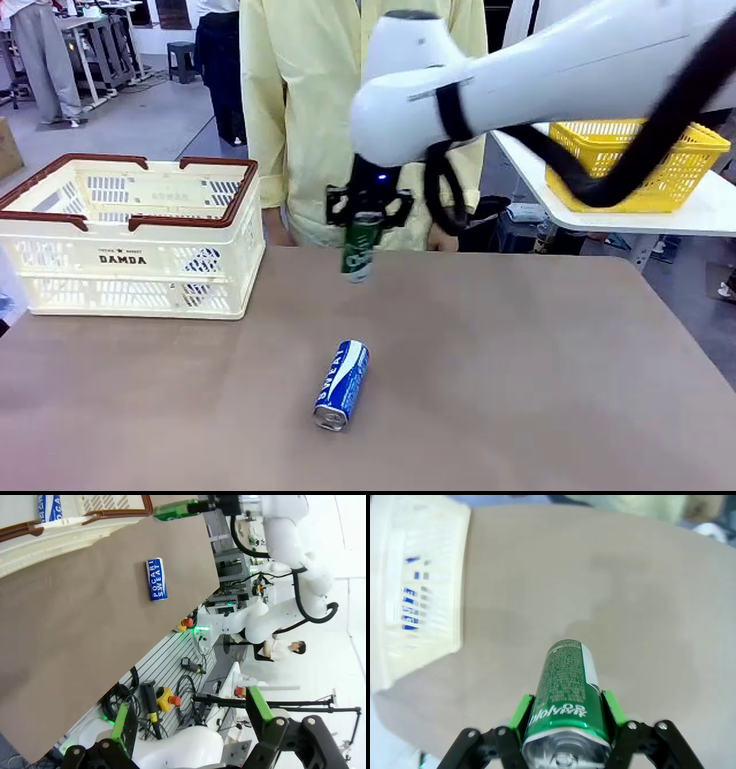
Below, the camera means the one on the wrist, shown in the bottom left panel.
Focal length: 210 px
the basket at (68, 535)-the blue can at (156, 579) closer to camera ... the basket
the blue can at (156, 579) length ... 13 centimetres
